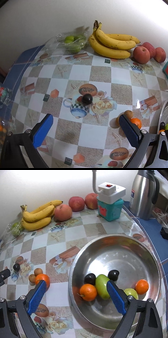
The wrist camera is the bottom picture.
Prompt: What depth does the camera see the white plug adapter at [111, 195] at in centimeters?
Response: Roughly 17.1 centimetres

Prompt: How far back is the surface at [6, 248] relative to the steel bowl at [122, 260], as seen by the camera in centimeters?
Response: Roughly 7.7 centimetres

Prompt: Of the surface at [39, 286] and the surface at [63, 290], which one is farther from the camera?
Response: The surface at [63, 290]

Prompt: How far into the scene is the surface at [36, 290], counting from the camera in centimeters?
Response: Roughly 7.4 centimetres

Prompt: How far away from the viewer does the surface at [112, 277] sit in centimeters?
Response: Roughly 16.5 centimetres

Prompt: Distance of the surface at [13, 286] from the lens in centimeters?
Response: Roughly 18.4 centimetres

